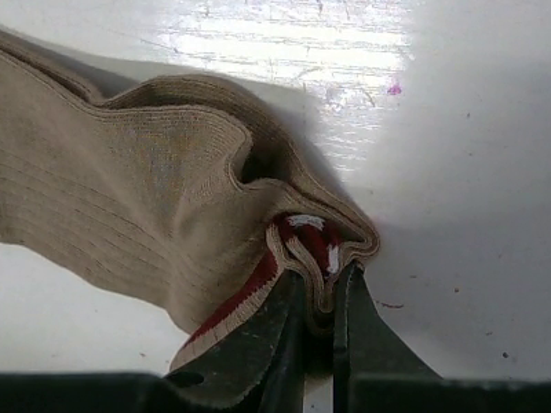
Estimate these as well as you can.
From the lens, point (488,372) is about 16 centimeters away.
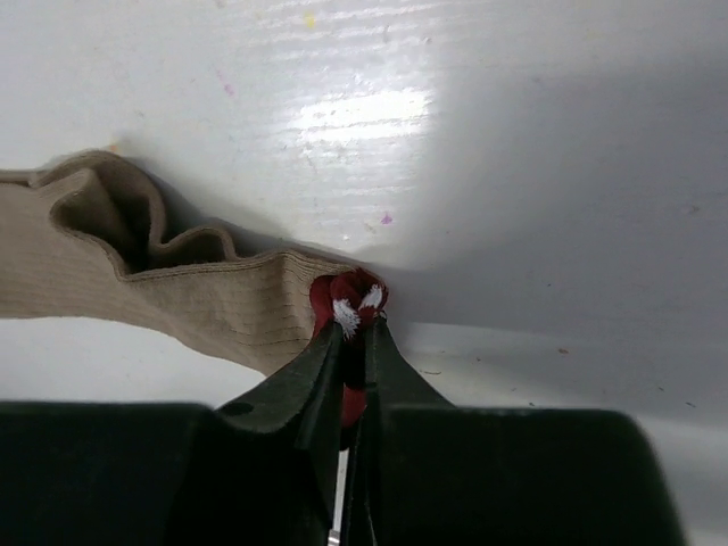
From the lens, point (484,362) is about 15 centimeters away.
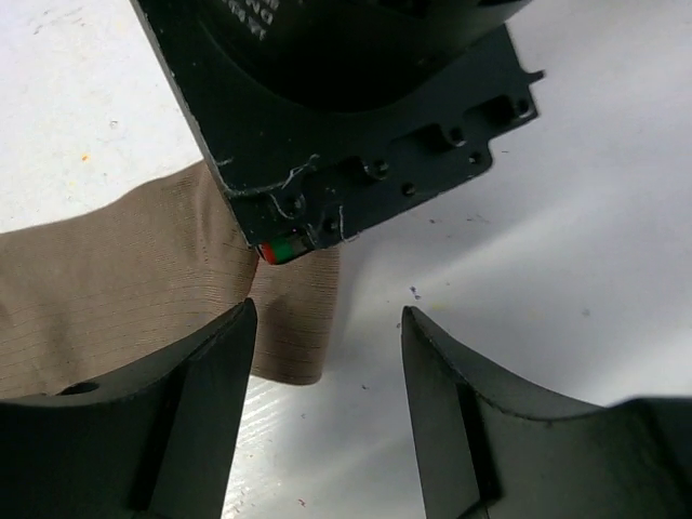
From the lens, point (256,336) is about 17 centimeters away.
